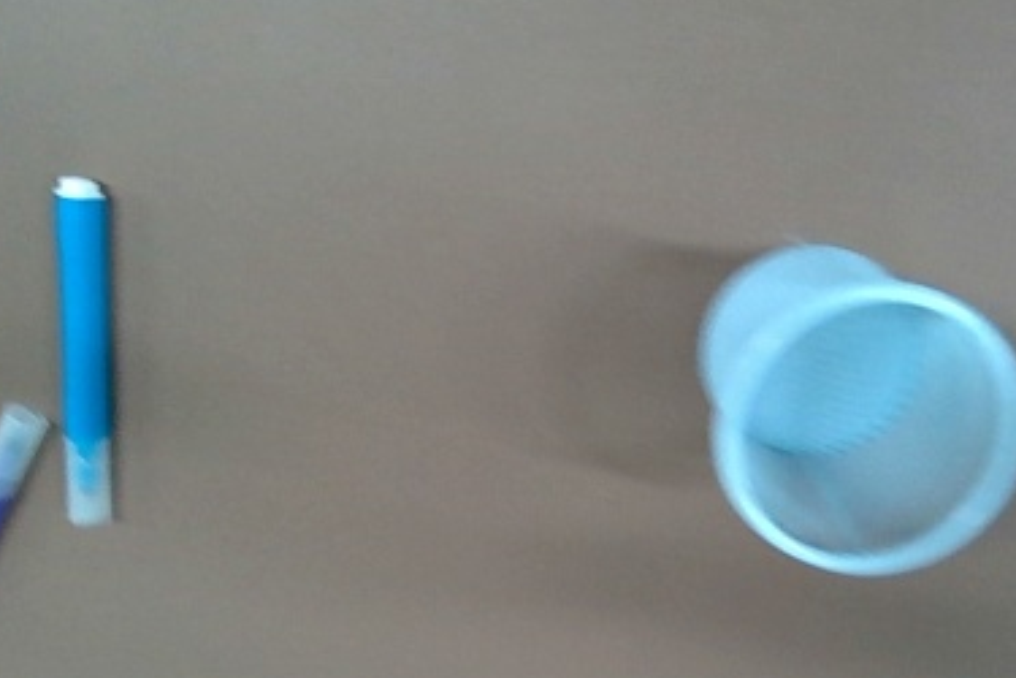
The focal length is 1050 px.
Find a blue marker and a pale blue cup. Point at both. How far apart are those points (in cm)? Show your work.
Blue marker: at (82, 207), depth ≈ 36.9 cm
Pale blue cup: at (871, 402), depth ≈ 40.1 cm
Offset across the image ≈ 29.4 cm
Depth offset = 40.1 − 36.9 = 3.2 cm
Distance = √(offset across the image² + depth offset²) = √(29.4² + 3.2²) = 29.6 cm
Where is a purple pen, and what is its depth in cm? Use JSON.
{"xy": [17, 437], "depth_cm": 40.1}
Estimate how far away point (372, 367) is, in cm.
39.9
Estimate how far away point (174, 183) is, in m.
0.376
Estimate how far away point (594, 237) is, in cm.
38.2
